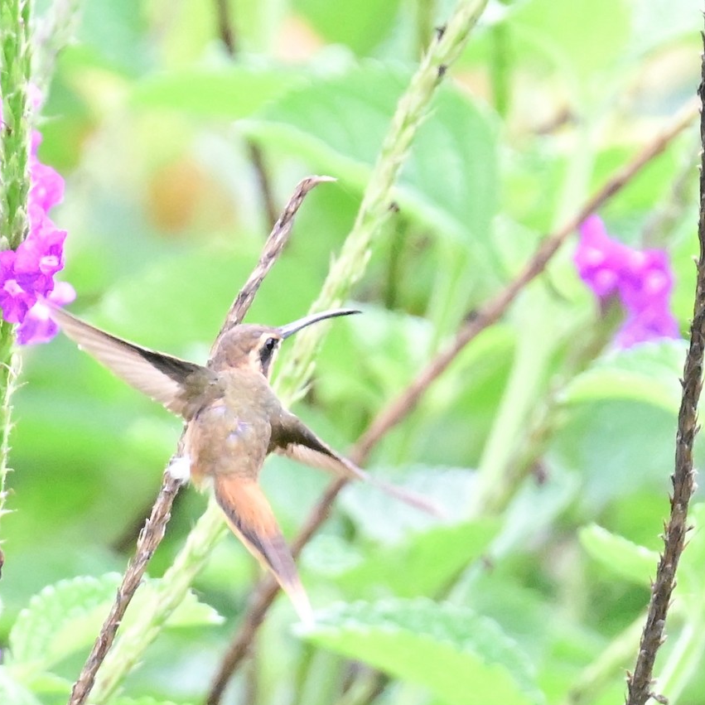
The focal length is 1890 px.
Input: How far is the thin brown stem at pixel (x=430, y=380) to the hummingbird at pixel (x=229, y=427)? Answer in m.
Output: approx. 0.14 m
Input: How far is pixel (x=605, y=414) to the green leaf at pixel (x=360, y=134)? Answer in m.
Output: approx. 0.18 m
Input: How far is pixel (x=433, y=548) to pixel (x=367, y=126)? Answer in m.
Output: approx. 0.15 m
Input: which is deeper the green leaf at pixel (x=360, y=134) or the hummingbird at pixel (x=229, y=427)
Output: the green leaf
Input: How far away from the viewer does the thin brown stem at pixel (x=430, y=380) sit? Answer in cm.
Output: approx. 57 cm
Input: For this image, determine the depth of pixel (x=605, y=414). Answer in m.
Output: approx. 0.76 m
